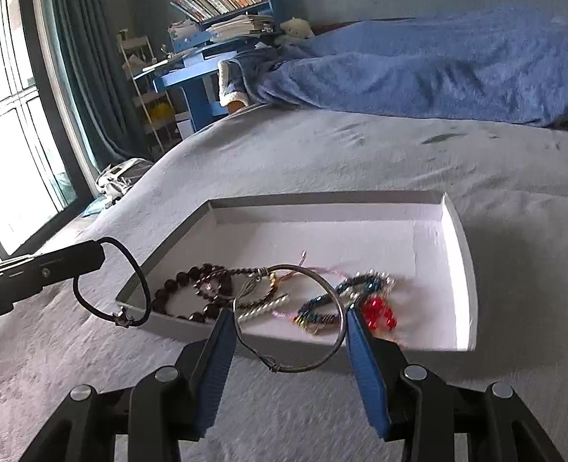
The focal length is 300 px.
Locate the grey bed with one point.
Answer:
[534,241]

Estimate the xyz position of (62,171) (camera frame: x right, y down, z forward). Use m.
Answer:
(-1.555, -0.437, 1.656)

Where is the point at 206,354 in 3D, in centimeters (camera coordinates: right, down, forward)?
(-2.5, 3.9, 8.7)

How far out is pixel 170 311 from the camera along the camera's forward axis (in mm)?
265

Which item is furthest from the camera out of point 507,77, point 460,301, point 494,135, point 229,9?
point 229,9

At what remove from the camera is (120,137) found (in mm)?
1758

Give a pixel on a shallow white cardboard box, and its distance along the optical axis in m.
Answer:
[462,266], 0.200 m

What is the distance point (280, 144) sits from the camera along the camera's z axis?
2.133 ft

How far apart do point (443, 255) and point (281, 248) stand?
164mm

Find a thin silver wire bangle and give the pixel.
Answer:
(292, 319)

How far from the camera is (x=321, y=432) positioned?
14.9cm

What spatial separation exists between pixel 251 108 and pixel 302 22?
86.9cm

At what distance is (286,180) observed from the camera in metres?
0.48

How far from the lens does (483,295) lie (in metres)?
0.20

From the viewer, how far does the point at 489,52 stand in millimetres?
636

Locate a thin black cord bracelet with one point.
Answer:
(110,283)

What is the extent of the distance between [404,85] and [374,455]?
0.90m

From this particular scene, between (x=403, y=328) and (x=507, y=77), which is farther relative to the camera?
(x=507, y=77)

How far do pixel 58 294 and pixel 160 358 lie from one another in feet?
0.80

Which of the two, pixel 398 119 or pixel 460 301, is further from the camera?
pixel 398 119

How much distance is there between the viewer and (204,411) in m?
0.07
